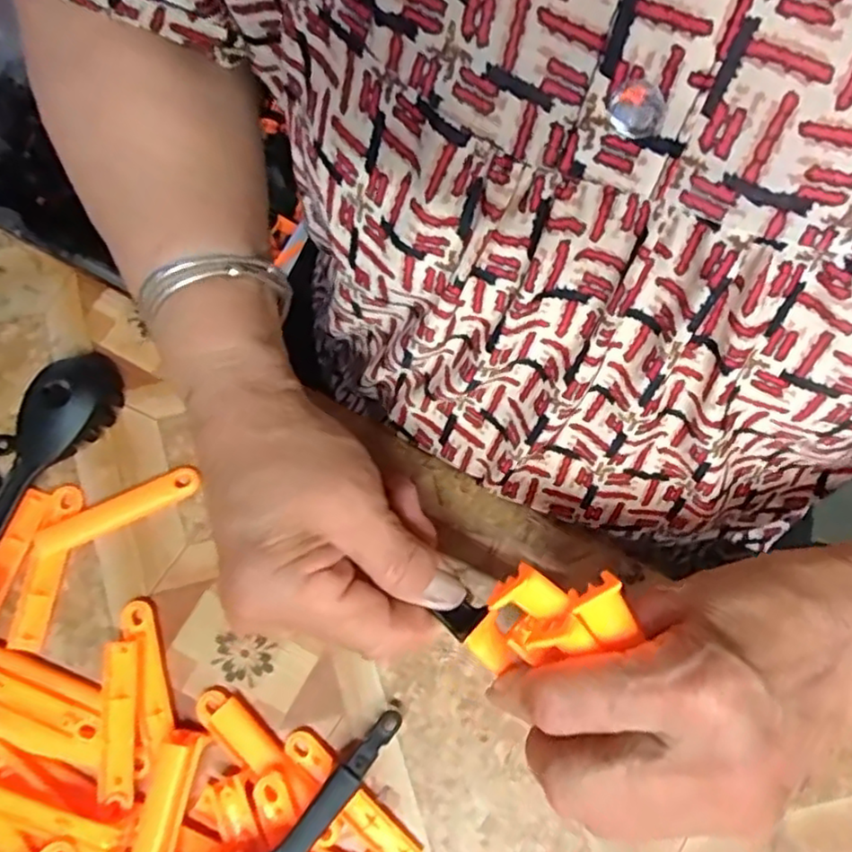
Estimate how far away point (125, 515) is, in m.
0.31
